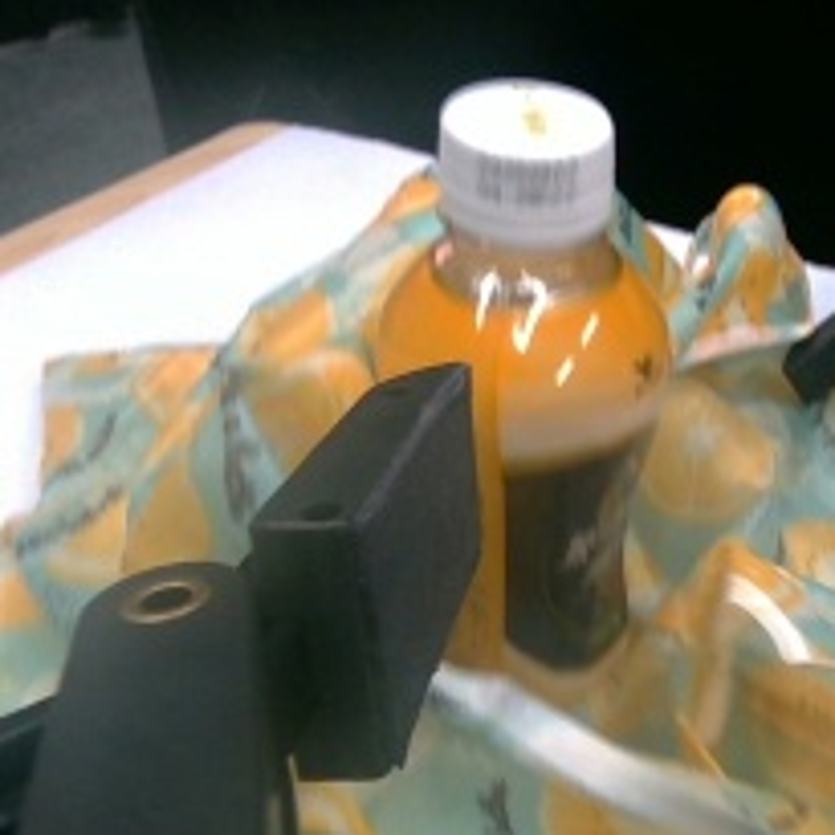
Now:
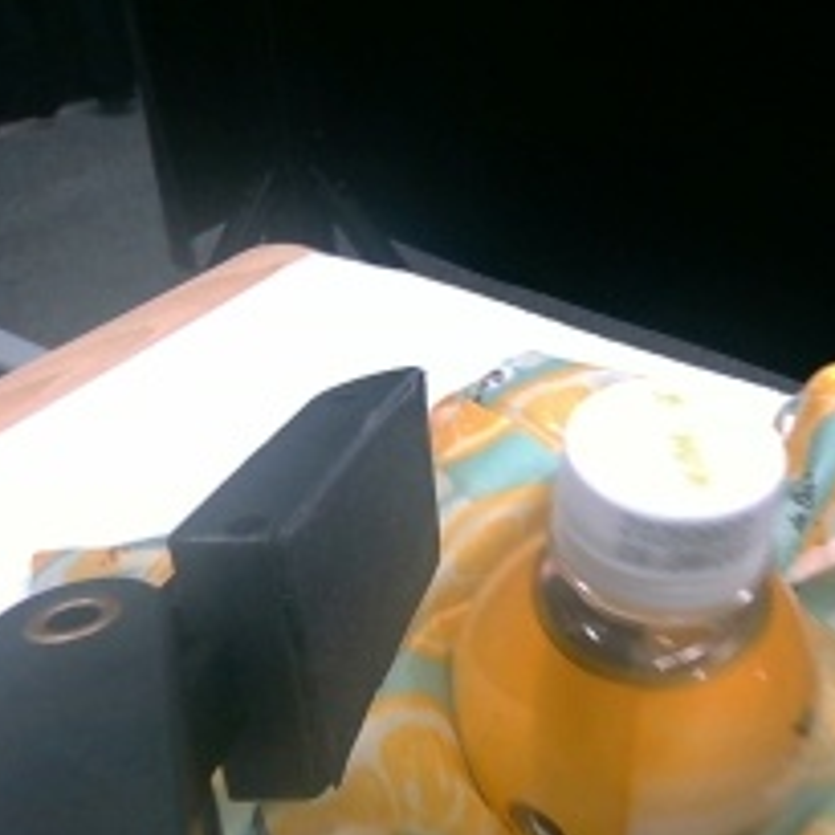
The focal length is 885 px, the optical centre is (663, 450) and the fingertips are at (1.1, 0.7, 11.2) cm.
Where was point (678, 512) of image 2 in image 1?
[520, 153]
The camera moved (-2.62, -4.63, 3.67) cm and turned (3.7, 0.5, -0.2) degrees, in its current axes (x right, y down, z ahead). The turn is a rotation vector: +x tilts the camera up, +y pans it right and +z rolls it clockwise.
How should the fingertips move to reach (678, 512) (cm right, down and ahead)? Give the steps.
Same point in image 1: (520, 153)
Lens distortion: small
Without the rotation = (520, 153) rotated by (-3.7, -0.5, 0.2) degrees = (516, 214)
Parallax in y = 214 - 512 = -298 px
Pixels from centre = 214 - 450 = -236 px
Depth = (focal length * move down - pixels from centre * move ahead) / parallax = (885 * (-4.63) - (-236) * 3.67) / (-298) = (-4097.55 - (-866.12)) / (-298) = -3231.43 / (-298) = 10.8 cm
Right of the camera = (x - centre x) * depth / focal length = (678 - 663) * 10.8 / 885 = 0.2 cm
Down from the camera = (y - centre y) * depth / focal length = (512 - 450) * 10.8 / 885 = 0.8 cm
Offset = (right, down, depth) - fingertips = (0.2, 0.8, 10.8) - (1.1, 0.7, 11.2) = (-0.9, 0.1, -0.4) cm
If I closed now, would that point be between the fingertips? yes
